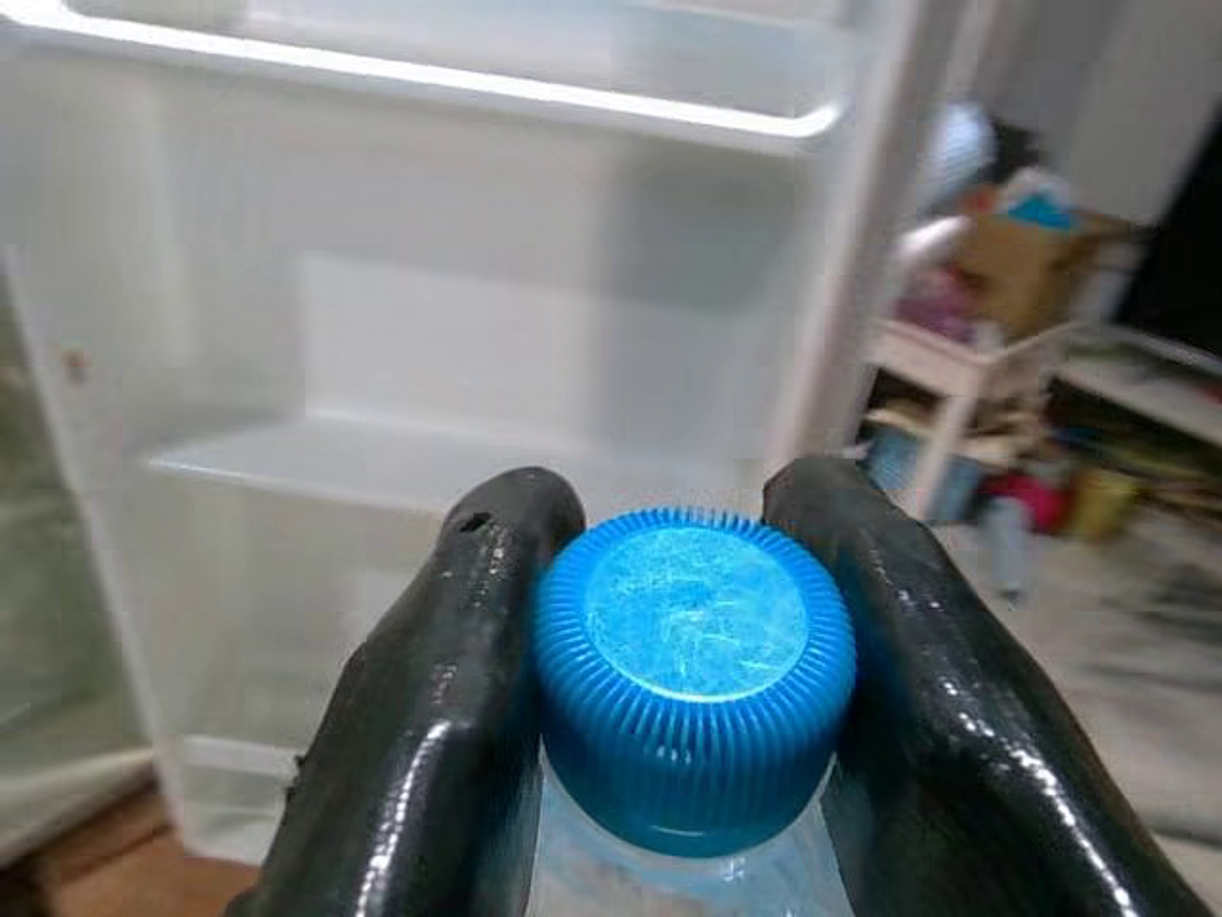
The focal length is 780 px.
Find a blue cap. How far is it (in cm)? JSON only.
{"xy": [697, 660], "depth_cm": 6.7}
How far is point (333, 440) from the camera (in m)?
0.442
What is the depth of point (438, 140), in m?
0.371
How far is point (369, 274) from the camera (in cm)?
42.2
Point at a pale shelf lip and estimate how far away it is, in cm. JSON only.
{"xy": [277, 58], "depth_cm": 31.2}
